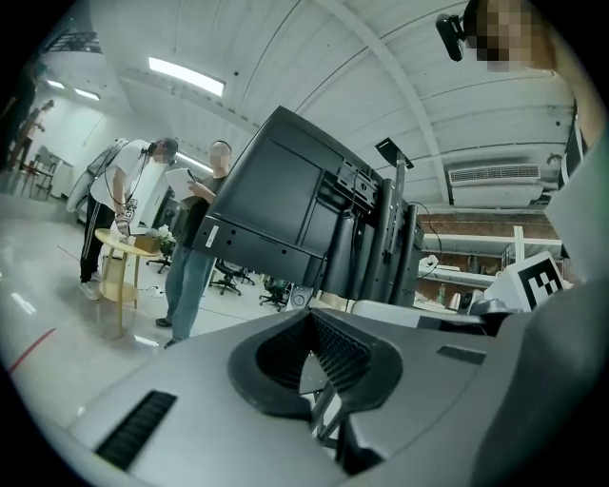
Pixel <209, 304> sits 6.0 feet from the camera.
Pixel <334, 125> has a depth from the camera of 5.3 feet.
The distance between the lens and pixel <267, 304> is 9.3 feet.
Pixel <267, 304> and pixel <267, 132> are 9.9 feet apart.
